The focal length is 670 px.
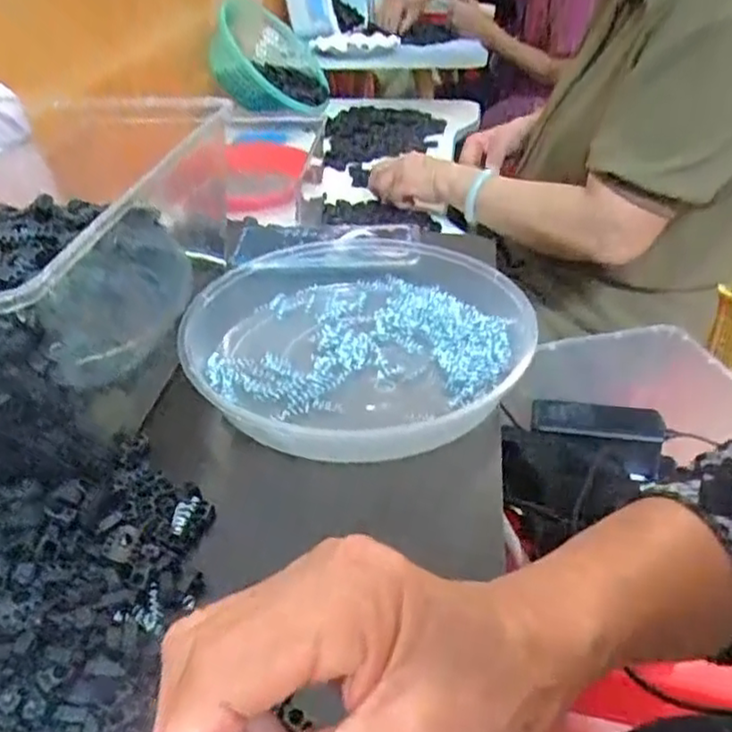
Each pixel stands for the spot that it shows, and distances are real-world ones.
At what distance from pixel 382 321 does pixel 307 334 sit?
57 millimetres

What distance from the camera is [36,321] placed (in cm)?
32.5

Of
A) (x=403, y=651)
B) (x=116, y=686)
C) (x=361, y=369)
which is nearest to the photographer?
(x=403, y=651)

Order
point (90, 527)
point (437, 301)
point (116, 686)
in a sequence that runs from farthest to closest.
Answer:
point (437, 301) > point (90, 527) > point (116, 686)

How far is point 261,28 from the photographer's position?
4.541 feet

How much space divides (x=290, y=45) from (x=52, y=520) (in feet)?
4.226

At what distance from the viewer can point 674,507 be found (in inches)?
11.17

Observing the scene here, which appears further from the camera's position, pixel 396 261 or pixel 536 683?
pixel 396 261

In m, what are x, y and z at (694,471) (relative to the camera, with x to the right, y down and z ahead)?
(0.150, 0.048, 0.308)

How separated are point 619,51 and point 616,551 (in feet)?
2.205

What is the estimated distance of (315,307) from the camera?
0.531 metres

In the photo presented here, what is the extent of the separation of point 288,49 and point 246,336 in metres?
1.094

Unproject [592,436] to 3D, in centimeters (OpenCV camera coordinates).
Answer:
(23.2, 7.2, 69.1)

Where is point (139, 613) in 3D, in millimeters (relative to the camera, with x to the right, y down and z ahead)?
(-104, 113, 308)

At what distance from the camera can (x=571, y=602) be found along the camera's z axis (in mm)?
209

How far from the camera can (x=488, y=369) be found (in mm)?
451

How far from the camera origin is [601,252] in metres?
0.780

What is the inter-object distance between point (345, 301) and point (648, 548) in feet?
1.073

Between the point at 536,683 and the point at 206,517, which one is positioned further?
the point at 206,517

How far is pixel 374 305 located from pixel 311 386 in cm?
10.9

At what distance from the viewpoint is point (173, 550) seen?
338 millimetres

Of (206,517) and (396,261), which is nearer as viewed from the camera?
(206,517)

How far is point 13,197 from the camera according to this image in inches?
23.01
